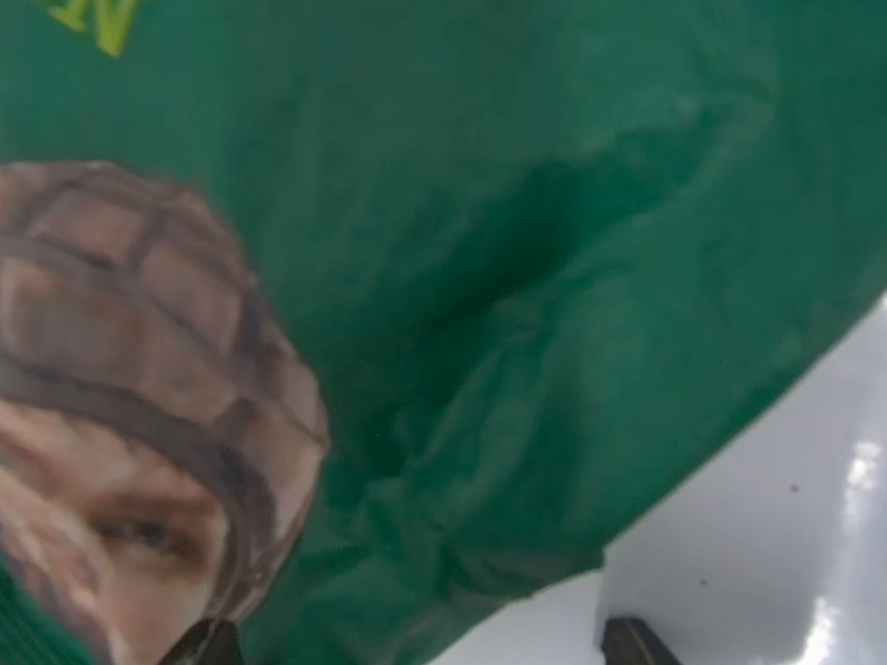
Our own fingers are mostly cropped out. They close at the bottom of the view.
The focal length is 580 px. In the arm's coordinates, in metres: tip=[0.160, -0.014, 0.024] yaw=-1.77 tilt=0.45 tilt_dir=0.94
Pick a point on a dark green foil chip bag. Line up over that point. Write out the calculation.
Dark green foil chip bag: pixel (346, 163)
Where the gripper would land: (422, 650)
Offset right in the image ~ -0.009 m
Offset up in the image ~ 0.072 m
Image right, in the arm's axes = (cos(yaw), sin(yaw)) = (cos(-1.77), sin(-1.77)) = (-0.198, -0.980)
Image up, in the arm's axes = (-sin(yaw), cos(yaw)) = (0.980, -0.198)
Move = offset right * image right + offset up * image up = -0.009 * (-0.198, -0.980) + 0.072 * (0.980, -0.198) = (0.072, -0.005) m
Target = tip + move = (0.160, -0.014) + (0.072, -0.005) = (0.232, -0.019) m
Length of the move = sqrt(0.072**2 + (-0.005)**2) = 0.072 m
Lined up before the move (within 0.02 m)? 0.072 >= 0.02, so no
